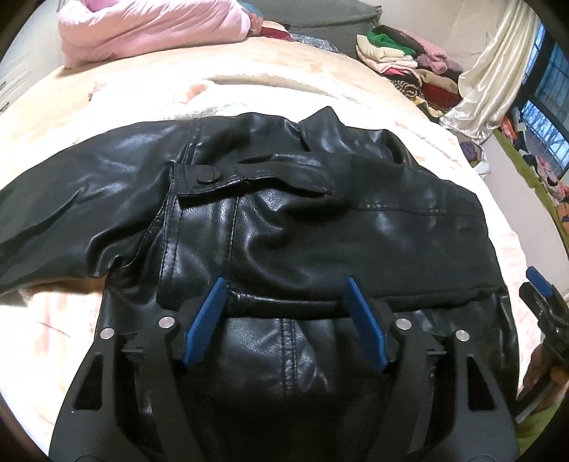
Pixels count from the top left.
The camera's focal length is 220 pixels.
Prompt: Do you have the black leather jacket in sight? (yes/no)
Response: Yes

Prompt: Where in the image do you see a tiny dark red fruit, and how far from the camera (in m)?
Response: I can't tell, because I don't see any tiny dark red fruit.

